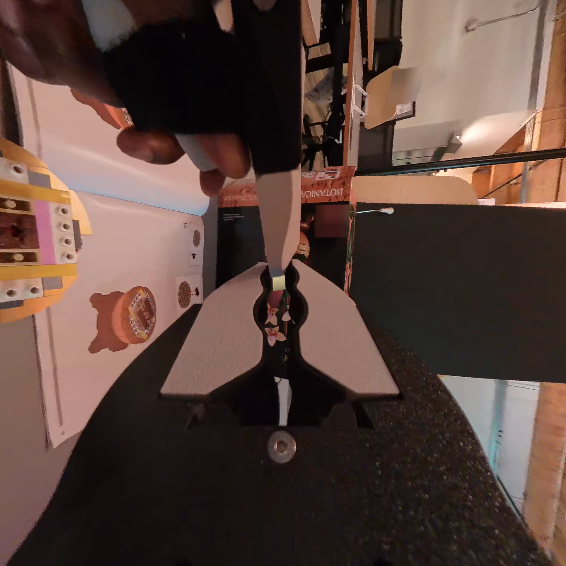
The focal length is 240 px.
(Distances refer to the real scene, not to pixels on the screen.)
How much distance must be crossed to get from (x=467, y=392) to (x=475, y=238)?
4549mm

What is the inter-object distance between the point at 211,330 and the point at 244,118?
0.068m

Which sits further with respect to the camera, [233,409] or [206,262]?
[206,262]

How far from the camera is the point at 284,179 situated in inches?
3.07

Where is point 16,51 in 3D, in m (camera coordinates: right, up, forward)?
(-0.086, 0.075, 0.077)

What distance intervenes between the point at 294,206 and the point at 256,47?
43 mm

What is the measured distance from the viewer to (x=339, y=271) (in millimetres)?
294

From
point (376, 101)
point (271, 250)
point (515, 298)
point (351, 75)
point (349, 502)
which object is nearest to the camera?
point (349, 502)

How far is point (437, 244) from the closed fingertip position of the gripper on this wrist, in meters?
0.363

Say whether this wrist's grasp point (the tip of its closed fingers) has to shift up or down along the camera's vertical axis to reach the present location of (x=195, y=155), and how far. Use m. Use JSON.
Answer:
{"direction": "up", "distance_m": 0.035}

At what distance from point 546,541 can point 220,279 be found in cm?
564.2

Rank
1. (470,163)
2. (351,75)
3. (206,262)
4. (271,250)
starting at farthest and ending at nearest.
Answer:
(351,75) > (470,163) > (206,262) > (271,250)

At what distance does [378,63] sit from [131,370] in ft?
12.974

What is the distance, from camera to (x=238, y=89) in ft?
0.224

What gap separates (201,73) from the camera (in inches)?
2.58

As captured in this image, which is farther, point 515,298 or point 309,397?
point 515,298

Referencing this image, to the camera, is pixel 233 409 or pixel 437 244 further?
pixel 437 244

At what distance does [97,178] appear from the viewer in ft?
0.643

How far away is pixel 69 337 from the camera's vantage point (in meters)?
0.188

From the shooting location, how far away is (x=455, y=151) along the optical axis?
4429 millimetres

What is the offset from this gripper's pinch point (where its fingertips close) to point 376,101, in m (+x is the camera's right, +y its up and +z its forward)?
(0.676, 1.291, 1.562)

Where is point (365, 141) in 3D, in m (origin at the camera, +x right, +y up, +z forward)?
(0.877, 1.494, 2.510)

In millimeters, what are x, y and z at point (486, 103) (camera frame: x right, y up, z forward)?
(3163, 2779, 3685)

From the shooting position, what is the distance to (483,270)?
38.9 cm

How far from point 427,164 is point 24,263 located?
1736mm

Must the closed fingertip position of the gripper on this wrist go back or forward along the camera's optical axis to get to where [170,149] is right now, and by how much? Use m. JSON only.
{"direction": "back", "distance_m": 0.056}

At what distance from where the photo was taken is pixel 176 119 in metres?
0.074
